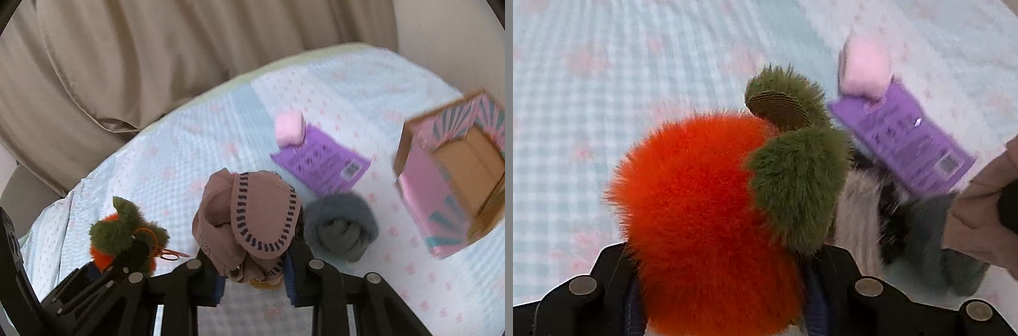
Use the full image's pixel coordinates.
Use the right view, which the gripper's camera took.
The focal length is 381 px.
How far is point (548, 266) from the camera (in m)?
0.23
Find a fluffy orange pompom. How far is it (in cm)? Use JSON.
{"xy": [702, 236], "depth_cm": 8.5}
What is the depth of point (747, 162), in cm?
9.1
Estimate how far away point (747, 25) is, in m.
0.43
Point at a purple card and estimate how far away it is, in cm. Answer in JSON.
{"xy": [899, 131], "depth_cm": 35.0}
